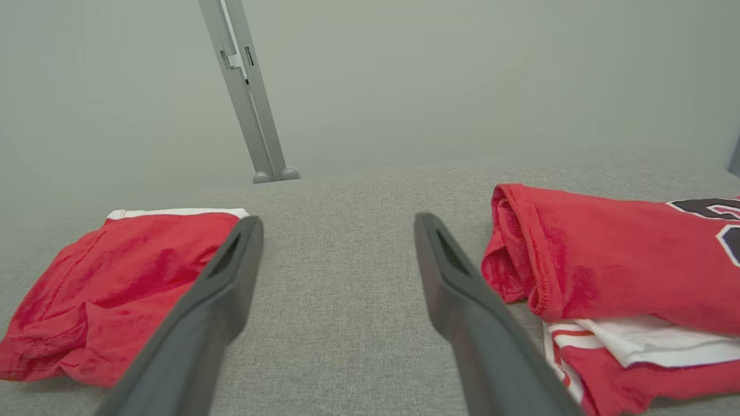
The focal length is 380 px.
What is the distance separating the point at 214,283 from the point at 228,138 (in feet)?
2.60

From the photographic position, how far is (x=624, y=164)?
42.7cm

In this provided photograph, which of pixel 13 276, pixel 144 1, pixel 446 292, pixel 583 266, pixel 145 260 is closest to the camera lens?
pixel 446 292

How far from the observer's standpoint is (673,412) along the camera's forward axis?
8.08 inches

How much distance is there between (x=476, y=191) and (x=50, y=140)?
953 mm

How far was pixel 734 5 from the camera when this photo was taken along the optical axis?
2.237 feet

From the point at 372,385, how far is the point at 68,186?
0.99 metres

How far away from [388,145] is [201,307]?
75.8cm

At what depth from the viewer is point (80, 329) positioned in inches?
9.48

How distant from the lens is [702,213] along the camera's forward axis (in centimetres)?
28.1

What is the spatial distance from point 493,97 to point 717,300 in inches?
23.76

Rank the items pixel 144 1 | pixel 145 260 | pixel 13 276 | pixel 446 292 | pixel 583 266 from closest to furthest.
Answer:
pixel 446 292
pixel 583 266
pixel 145 260
pixel 13 276
pixel 144 1

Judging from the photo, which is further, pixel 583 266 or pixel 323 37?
pixel 323 37

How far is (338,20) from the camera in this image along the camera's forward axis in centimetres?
68.5

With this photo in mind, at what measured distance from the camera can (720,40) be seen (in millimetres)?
712

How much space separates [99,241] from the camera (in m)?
0.30

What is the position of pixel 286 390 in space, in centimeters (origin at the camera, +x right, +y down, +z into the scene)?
(-5.1, 11.3, 23.3)

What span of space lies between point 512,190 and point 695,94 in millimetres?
710

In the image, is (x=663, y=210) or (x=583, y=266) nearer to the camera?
(x=583, y=266)

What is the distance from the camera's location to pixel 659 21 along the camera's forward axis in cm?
69.6

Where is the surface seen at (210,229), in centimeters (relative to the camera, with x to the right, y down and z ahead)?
(-13.4, 1.9, 31.0)

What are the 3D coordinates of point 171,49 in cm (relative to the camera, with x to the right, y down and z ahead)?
(-39.1, -31.6, 70.5)

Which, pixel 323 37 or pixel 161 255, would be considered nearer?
pixel 161 255
